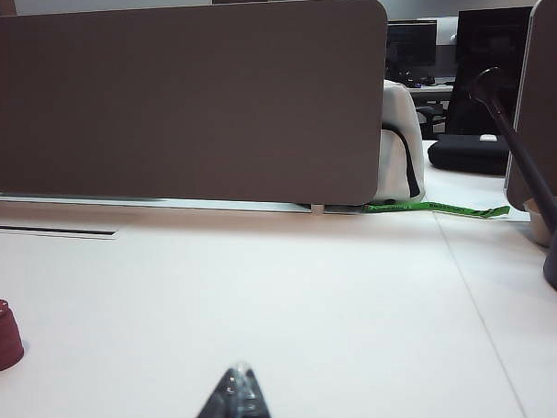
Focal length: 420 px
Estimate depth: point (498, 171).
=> From where the picture was taken, point (498, 171) is about 94.3 centimetres away.
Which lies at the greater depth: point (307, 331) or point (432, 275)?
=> Of point (307, 331) and point (432, 275), the more distant from the viewpoint is point (432, 275).
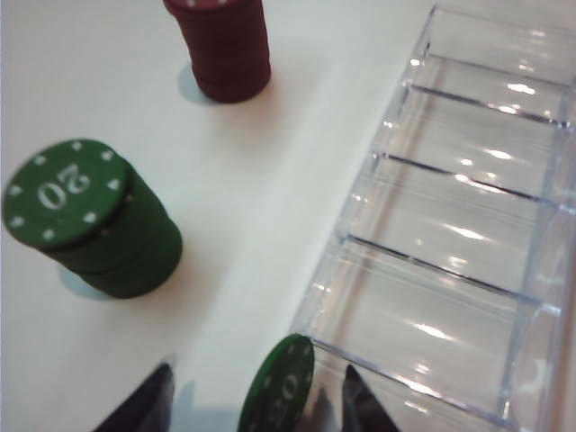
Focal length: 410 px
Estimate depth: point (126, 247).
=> From where the picture was taken, point (126, 247) is about 13.3 centimetres away.
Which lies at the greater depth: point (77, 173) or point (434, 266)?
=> Of point (77, 173) and point (434, 266), the more distant from the viewpoint is point (434, 266).
